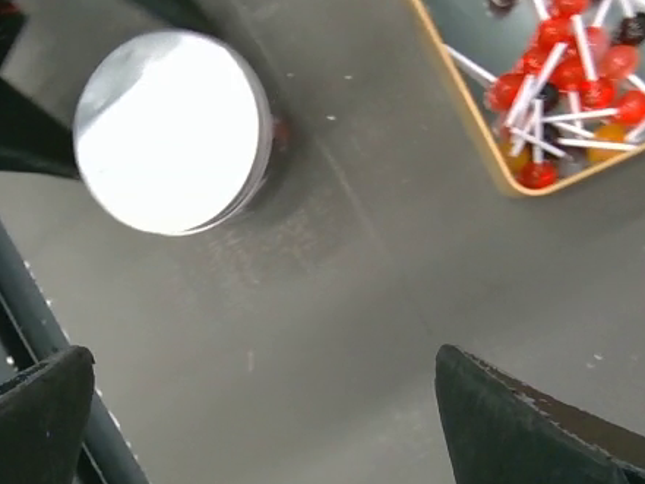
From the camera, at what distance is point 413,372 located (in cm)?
28.7

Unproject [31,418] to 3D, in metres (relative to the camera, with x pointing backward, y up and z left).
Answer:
(-0.103, -0.034, 0.056)

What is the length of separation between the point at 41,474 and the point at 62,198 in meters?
0.240

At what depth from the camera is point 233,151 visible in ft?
0.752

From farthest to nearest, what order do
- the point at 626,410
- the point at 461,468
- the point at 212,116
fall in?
the point at 626,410 → the point at 212,116 → the point at 461,468

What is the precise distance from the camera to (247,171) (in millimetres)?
230

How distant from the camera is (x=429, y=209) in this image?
283 mm

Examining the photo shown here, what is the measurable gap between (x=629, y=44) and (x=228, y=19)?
0.184 meters

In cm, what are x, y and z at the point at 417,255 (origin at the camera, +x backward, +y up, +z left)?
(-28.5, -0.7, -4.6)

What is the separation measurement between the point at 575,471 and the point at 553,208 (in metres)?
0.209

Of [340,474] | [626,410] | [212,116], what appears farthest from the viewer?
[340,474]

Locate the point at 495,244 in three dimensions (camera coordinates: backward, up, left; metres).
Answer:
(-0.279, -0.002, -0.081)

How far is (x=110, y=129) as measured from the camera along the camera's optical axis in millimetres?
234

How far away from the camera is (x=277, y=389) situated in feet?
0.984

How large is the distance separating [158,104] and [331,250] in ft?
0.365

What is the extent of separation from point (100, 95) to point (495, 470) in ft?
0.671

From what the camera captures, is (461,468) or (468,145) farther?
(468,145)

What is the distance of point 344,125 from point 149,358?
0.165m

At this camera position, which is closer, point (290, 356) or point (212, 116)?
point (212, 116)

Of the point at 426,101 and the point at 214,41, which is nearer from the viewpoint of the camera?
the point at 214,41

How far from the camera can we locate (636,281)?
268 mm

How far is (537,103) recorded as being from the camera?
0.847 ft

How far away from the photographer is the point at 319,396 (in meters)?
0.296
